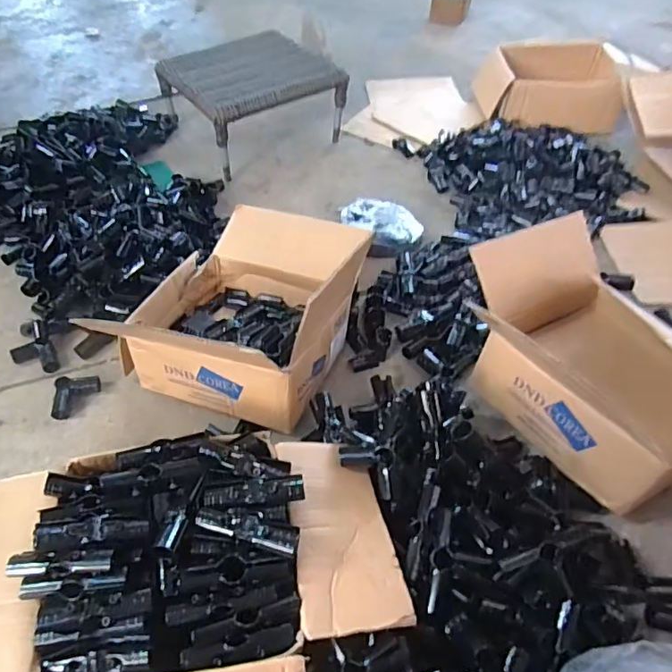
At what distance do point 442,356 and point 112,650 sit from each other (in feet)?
2.494

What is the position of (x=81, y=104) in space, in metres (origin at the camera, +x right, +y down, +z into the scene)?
(-0.928, -0.840, 1.852)

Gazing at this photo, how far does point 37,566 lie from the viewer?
58.5 cm

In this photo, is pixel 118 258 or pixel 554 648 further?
pixel 118 258

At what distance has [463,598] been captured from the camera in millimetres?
702

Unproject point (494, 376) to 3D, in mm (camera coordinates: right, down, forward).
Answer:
(266, 73, 963)

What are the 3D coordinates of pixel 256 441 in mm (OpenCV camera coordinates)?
(-121, 156, 767)

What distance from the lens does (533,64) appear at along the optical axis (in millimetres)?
1979

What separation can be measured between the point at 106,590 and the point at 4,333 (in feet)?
2.421

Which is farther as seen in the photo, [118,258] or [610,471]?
[118,258]

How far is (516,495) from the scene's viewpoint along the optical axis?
0.790 m

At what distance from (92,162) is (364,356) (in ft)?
3.198

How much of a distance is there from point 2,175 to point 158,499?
1132mm

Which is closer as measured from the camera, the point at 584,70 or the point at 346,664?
the point at 346,664

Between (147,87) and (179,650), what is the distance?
80.30 inches

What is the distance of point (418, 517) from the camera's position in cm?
74.3

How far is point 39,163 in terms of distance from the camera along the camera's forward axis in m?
1.353

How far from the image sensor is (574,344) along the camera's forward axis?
3.329 feet

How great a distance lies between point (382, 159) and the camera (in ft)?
5.299

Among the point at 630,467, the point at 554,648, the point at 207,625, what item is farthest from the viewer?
the point at 630,467

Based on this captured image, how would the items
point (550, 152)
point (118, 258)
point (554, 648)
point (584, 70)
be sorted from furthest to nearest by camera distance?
1. point (584, 70)
2. point (550, 152)
3. point (118, 258)
4. point (554, 648)

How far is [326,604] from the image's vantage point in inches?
25.06

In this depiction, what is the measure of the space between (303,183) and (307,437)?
87.4 centimetres
